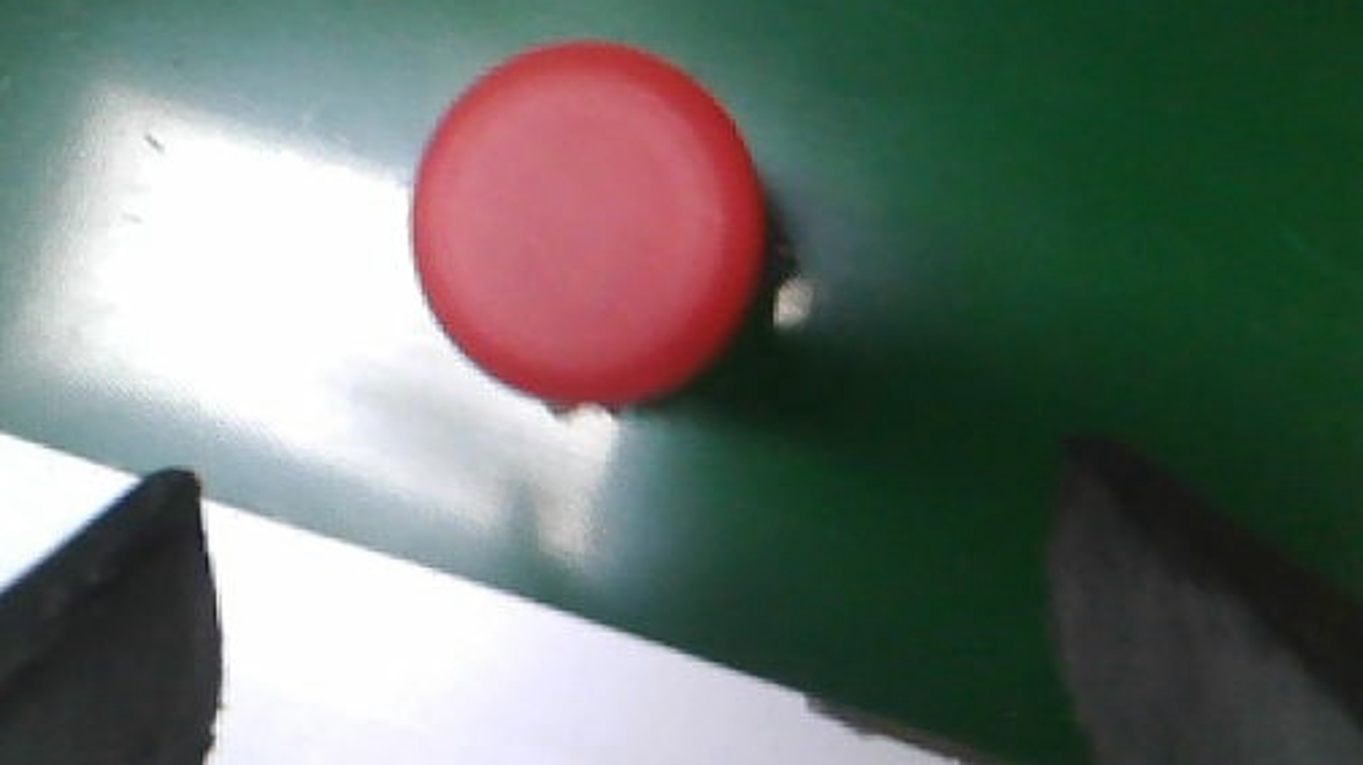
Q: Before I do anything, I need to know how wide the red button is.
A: approximately 3.4 cm
